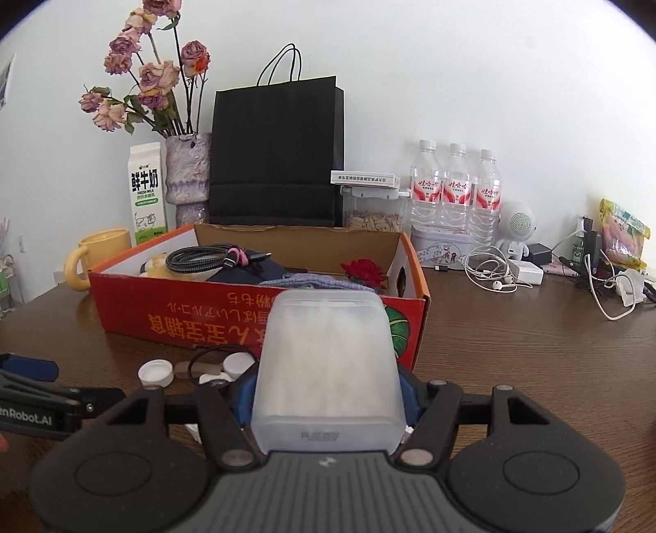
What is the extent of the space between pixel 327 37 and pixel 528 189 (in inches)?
21.18

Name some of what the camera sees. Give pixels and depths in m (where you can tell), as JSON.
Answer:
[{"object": "tabletop", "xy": [513, 349], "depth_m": 0.268}, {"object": "braided cable", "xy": [209, 258]}, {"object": "frosted translucent plastic box", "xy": [328, 361], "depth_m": 0.114}, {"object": "red cardboard box", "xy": [172, 312], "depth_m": 0.238}]

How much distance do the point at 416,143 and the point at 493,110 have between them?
0.631 feet

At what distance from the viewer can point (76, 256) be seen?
0.33 m

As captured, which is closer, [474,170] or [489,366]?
[489,366]

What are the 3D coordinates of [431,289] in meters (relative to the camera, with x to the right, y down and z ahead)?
(0.143, -0.010, 0.409)

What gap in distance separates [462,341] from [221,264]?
25.2 centimetres

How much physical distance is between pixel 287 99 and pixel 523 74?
510 mm

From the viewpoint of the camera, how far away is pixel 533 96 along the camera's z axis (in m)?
0.44

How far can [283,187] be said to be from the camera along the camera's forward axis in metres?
0.52

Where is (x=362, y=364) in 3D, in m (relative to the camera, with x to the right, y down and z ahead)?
(0.013, 0.026, 0.114)

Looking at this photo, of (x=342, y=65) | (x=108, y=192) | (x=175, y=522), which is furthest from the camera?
(x=108, y=192)

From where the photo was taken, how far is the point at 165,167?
0.53m

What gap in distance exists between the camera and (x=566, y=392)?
0.20 m

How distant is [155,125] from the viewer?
0.49 m

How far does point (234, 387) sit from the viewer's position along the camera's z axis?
9.8 centimetres

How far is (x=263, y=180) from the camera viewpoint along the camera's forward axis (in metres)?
0.52

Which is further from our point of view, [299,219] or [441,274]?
[299,219]
